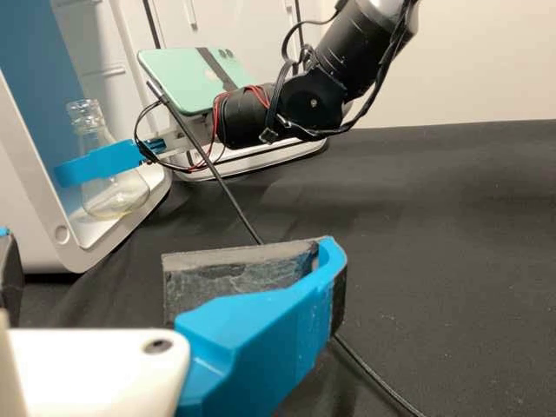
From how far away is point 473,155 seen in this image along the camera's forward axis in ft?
1.813

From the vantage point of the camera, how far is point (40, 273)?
41.2cm

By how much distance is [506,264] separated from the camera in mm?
335

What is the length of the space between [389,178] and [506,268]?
22.0cm

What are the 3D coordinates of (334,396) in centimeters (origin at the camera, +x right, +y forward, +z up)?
(3.7, 24.8, -11.8)

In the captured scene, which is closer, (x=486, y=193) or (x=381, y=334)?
(x=381, y=334)

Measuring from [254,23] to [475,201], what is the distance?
0.382 metres

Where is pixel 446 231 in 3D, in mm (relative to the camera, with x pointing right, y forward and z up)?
(172, 394, -22)

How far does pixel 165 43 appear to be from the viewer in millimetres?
538

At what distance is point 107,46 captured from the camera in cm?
52.4

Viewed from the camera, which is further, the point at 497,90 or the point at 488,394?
the point at 497,90

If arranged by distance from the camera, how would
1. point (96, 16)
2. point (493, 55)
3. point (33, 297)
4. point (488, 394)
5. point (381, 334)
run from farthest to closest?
point (493, 55) > point (96, 16) > point (33, 297) > point (381, 334) > point (488, 394)

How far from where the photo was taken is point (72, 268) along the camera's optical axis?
0.400m

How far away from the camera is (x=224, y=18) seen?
547 mm

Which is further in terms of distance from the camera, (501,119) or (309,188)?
(501,119)

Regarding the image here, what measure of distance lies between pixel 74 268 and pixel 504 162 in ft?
1.741

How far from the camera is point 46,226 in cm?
37.1

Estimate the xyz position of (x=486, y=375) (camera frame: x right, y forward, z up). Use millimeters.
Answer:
(130, 245, -103)

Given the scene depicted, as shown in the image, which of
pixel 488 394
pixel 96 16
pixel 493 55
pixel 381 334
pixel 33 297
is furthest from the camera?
pixel 493 55

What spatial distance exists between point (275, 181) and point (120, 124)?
0.787 ft

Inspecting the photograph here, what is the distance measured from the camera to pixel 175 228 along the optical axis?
19.43 inches

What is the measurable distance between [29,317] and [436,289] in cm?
36.9

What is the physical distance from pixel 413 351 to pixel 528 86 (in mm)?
545
